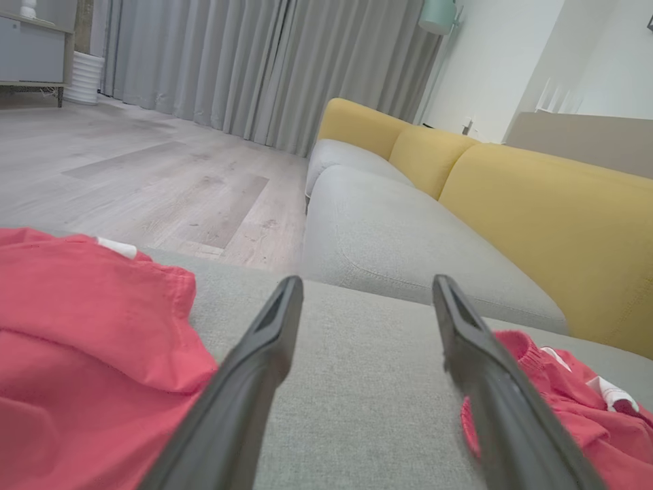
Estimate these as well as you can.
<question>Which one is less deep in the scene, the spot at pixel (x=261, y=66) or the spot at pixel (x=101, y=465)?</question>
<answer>The closer one is the spot at pixel (x=101, y=465).</answer>
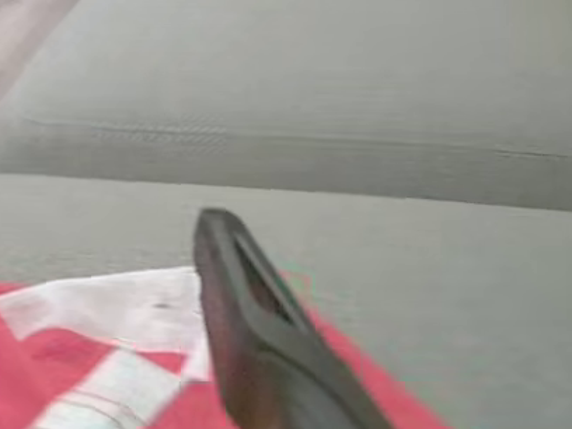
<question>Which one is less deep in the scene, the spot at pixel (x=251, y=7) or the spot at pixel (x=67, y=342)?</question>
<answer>The closer one is the spot at pixel (x=67, y=342).</answer>
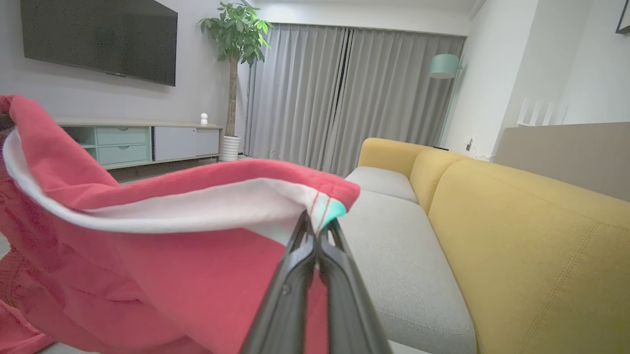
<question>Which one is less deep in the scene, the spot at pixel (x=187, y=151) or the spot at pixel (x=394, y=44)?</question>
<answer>The closer one is the spot at pixel (x=187, y=151).</answer>
